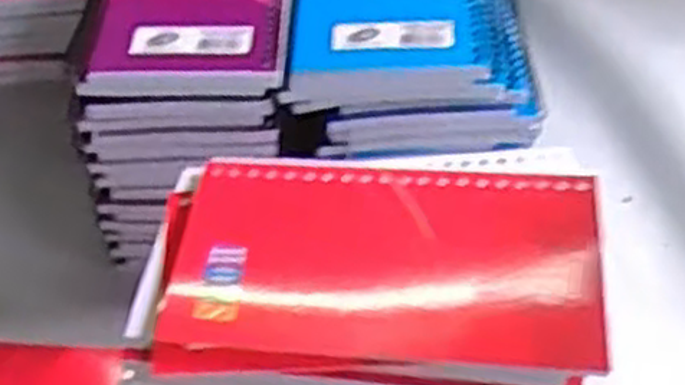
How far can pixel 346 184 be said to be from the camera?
35.0 cm

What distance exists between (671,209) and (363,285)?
0.265 metres

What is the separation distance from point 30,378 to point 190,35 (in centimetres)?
16.1

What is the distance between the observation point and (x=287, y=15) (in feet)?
1.554

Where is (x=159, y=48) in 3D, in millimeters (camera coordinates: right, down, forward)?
(-79, -62, 457)

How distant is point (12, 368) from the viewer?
419 mm

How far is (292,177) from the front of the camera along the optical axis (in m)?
0.355

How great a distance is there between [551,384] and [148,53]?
24.1 centimetres

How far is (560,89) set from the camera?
60.6cm

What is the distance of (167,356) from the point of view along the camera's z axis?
306 mm

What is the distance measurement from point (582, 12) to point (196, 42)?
0.310m

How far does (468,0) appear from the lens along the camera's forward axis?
47.5 centimetres

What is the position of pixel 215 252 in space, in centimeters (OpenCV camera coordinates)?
(-4.0, 1.9, 32.8)

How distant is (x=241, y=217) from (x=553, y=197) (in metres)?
0.101

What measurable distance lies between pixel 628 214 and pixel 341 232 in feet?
0.802

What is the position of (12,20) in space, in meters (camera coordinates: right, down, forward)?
(-0.194, -0.100, 0.622)

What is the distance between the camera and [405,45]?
1.489ft

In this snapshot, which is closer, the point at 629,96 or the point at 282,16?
the point at 282,16

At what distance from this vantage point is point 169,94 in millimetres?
454
